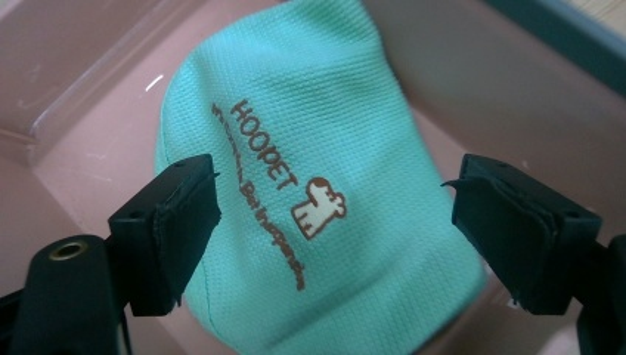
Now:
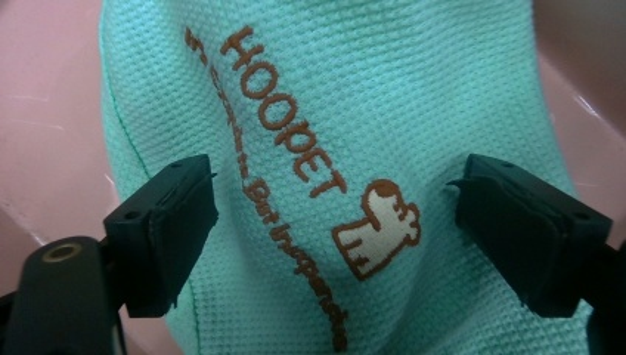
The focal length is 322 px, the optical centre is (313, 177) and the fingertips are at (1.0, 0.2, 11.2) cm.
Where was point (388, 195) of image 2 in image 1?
[322, 186]
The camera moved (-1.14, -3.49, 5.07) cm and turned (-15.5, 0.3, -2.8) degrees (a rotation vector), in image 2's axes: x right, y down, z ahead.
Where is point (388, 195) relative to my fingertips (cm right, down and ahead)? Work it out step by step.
Match in image 1: (322, 186)
Lens distortion: small
Without the rotation = (322, 186) rotated by (15.5, -0.3, 2.8) degrees = (322, 98)
Disparity in y = 98 − 195 = -97 px
Pixels from centre = 98 − 177 = -79 px
Depth = (focal length × move down − pixels from centre × move ahead) / disparity = (322 × (-3.49) − (-79) × 5.07) / (-97) = (-1123.78 − (-400.53)) / (-97) = -723.25 / (-97) = 7.5 cm
Right of the camera = (x − centre x) × depth / focal length = (388 − 313) × 7.5 / 322 = 1.7 cm
Down from the camera = (y − centre y) × depth / focal length = (195 − 177) × 7.5 / 322 = 0.4 cm
Offset = (right, down, depth) − fingertips = (1.7, 0.4, 7.5) − (1.0, 0.2, 11.2) = (0.7, 0.2, -3.7) cm
If I closed now, would that point be between the fingertips? maybe
